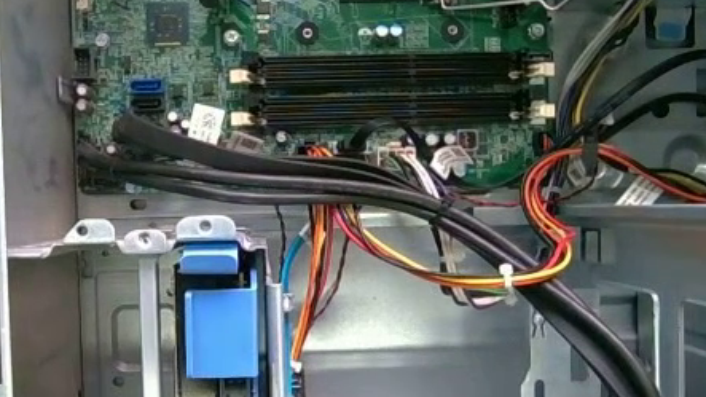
> Can I get the width of the blue block located at [222, 318]? Use m.
About 0.021 m
> What's the camera's distance to the blue block located at [222, 318]? Use m.
About 0.185 m
